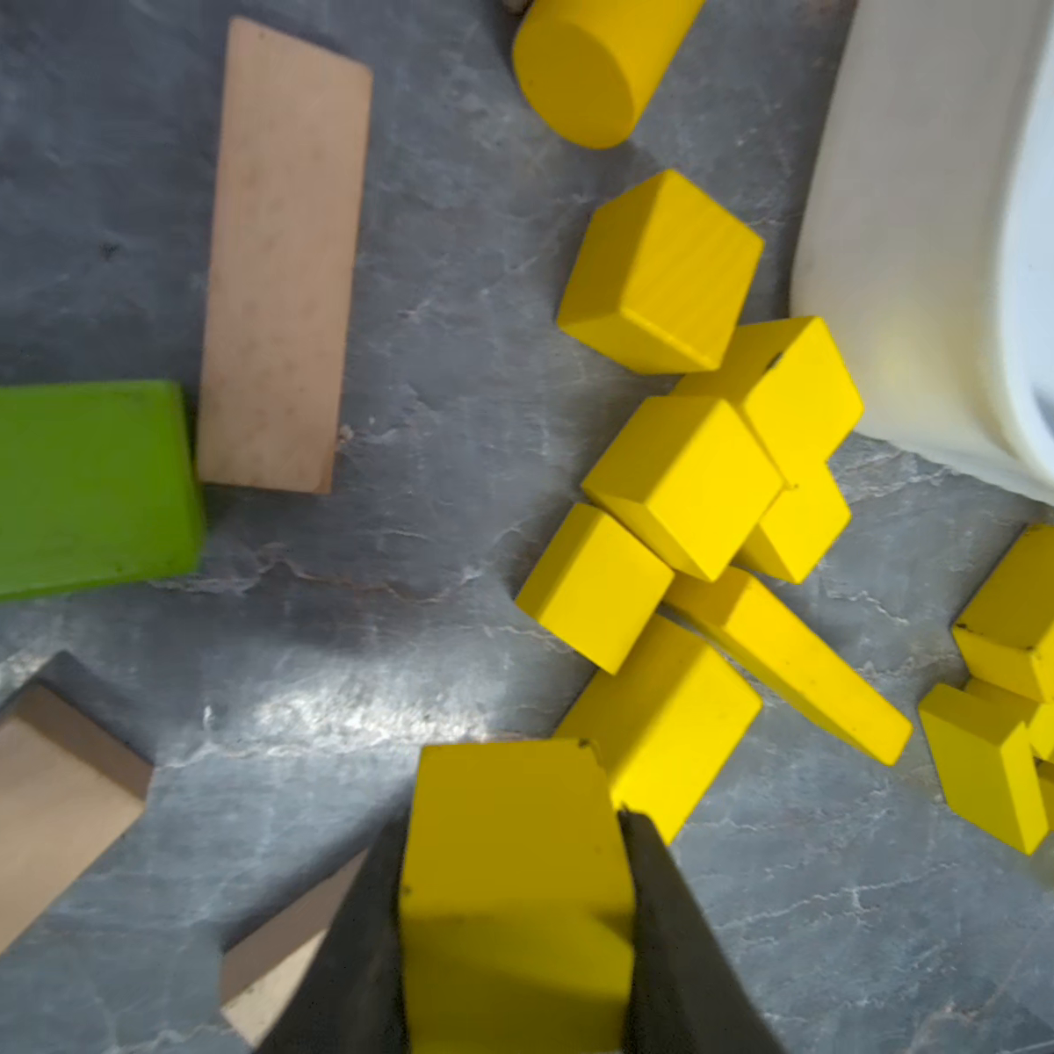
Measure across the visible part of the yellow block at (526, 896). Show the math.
Actual span: about 2.8 cm
Edge pixels: (400, 896), (634, 896)
Span in pixels = 634 - 400 = 234 px
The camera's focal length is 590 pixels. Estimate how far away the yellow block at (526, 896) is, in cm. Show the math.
Depth = focal length * actual span / span in pixels = 590 * 2.8 / 234 = 7.1 cm
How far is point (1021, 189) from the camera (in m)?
0.108
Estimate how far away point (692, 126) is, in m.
0.154
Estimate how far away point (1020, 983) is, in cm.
31.3
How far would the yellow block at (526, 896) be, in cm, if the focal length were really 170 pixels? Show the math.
Depth = focal length * actual span / span in pixels = 170 * 2.8 / 234 = 2.0 cm
